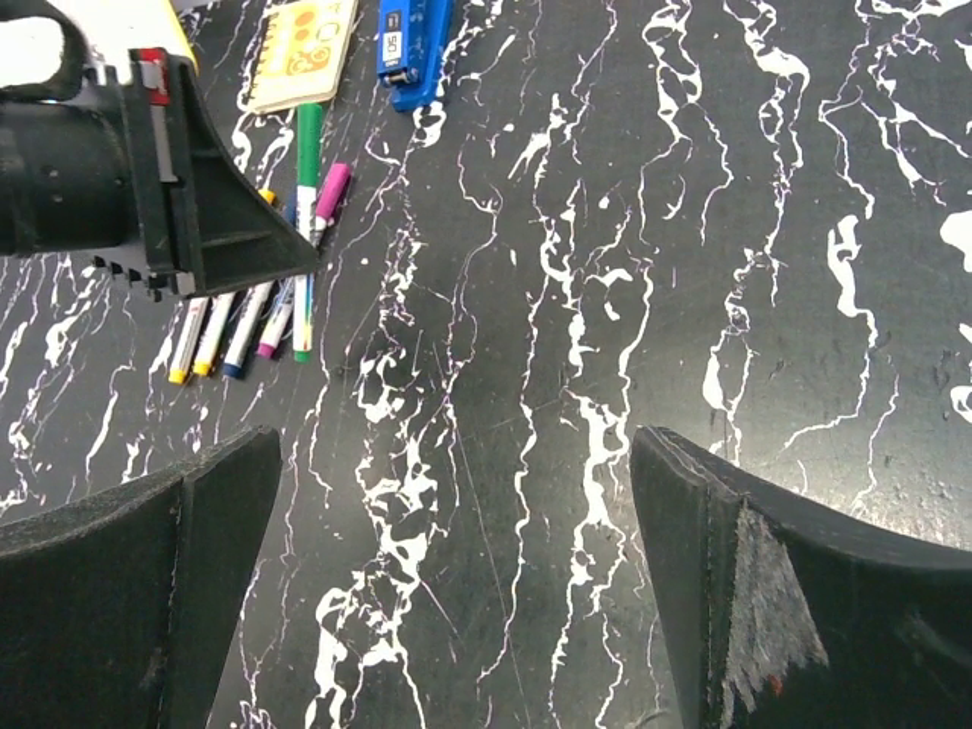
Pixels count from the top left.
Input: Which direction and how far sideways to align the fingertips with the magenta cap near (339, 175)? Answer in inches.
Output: 3.5 to the left
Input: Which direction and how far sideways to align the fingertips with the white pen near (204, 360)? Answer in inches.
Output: 7.0 to the left
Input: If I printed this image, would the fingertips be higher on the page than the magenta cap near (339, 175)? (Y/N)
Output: N
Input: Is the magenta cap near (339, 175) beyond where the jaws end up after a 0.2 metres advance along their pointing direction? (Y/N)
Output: Y
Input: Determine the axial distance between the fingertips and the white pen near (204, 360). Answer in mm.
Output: 179
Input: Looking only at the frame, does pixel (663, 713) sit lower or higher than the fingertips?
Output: lower
